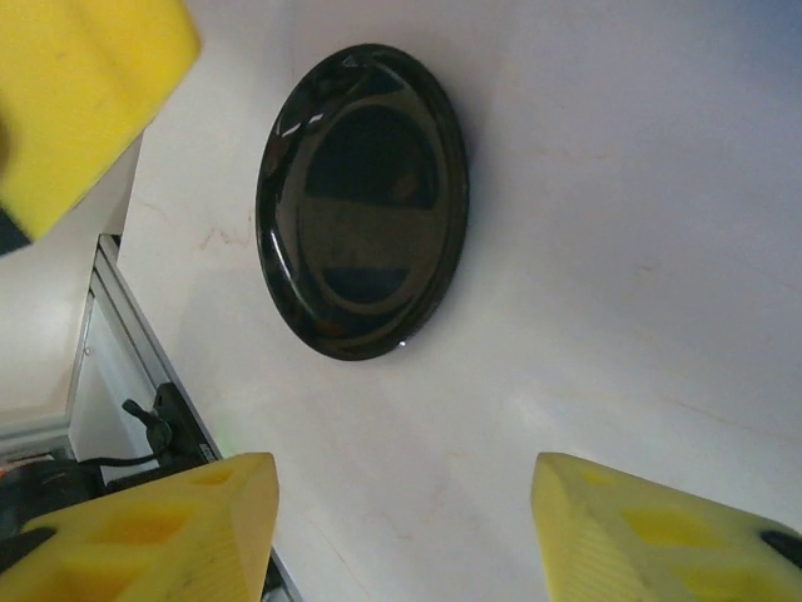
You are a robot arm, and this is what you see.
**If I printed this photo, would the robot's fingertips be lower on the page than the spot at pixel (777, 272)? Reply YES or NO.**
YES

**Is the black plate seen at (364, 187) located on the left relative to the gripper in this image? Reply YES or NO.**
YES

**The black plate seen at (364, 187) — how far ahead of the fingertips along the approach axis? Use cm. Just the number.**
17.0

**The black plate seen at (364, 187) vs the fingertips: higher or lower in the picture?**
higher

